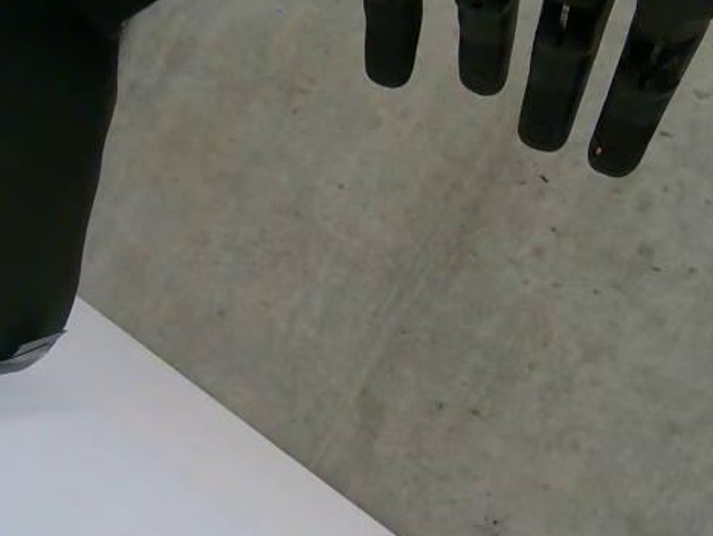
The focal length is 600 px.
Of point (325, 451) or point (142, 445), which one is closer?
point (142, 445)

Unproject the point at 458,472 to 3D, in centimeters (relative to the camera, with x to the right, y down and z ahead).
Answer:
(11.3, 22.5, 65.0)

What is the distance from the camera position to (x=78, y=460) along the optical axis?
0.505m

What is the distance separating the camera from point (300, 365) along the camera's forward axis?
2.424 feet

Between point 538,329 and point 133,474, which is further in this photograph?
point 538,329

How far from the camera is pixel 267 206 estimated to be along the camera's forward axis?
78.0 centimetres

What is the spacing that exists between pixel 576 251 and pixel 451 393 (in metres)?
0.204

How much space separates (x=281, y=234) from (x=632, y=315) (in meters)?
0.420

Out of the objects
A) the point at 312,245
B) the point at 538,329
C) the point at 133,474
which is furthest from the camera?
the point at 312,245

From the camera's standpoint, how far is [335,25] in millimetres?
769

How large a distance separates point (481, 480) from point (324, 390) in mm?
210

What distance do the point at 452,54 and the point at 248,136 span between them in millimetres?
282

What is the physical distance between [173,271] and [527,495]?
0.533 m

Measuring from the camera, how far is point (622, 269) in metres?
0.609

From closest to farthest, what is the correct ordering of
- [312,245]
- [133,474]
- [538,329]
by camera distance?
[133,474], [538,329], [312,245]

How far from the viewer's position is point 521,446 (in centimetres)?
62.8

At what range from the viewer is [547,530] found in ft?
1.995

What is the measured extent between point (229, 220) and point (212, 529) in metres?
0.412

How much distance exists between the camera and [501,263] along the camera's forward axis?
65.8cm

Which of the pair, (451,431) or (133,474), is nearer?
(133,474)

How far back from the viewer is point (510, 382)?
0.640m

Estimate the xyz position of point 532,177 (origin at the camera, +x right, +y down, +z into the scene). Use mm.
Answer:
(191, -98, 656)

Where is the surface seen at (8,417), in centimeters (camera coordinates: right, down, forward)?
(-29.9, 12.9, 51.4)
